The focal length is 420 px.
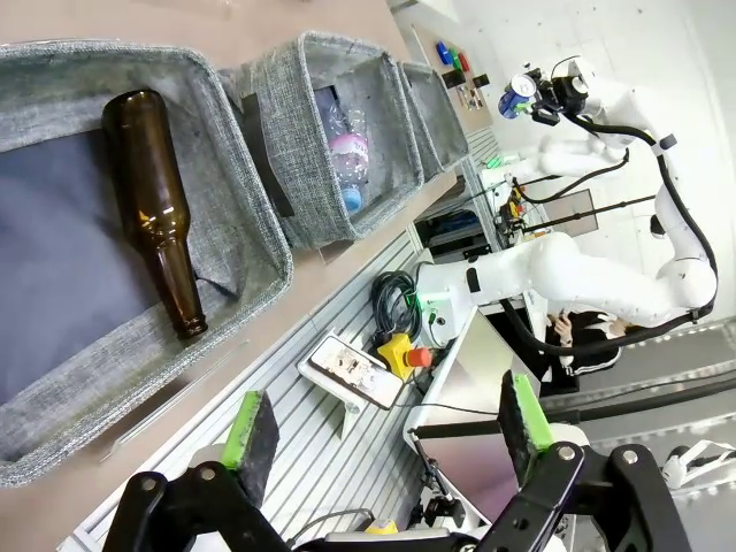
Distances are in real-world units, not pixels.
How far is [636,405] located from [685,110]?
3.183m

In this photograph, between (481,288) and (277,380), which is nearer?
(277,380)

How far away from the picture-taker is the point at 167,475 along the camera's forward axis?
1.305 ft

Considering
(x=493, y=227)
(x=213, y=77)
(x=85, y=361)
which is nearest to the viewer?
(x=85, y=361)

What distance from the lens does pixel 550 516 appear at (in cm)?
7.0

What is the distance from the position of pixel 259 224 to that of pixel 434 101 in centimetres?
72.8

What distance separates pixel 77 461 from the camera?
0.708 feet

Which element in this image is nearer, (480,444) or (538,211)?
(480,444)

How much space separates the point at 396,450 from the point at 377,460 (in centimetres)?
7.2

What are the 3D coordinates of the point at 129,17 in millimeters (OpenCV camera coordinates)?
(-239, -262, 304)

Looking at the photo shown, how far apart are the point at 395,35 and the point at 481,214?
4.217 feet

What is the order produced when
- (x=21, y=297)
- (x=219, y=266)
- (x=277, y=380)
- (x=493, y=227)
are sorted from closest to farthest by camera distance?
(x=21, y=297) → (x=219, y=266) → (x=277, y=380) → (x=493, y=227)

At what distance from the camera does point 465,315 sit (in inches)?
39.32

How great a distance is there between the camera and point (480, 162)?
6.914ft

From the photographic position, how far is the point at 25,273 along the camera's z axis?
0.697 feet

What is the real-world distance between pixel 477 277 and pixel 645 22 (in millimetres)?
3017

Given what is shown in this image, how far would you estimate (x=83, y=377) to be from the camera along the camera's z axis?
0.236 metres

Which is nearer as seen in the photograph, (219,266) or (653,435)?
(219,266)

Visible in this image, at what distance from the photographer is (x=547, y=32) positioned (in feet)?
8.709

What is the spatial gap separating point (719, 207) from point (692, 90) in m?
0.980

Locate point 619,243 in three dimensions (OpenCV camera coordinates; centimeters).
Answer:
(208.4, -33.1, 307.2)

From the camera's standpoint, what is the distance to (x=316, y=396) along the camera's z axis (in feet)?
2.132

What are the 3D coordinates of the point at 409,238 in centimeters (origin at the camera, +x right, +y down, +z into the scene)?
(10.3, -11.5, 108.7)
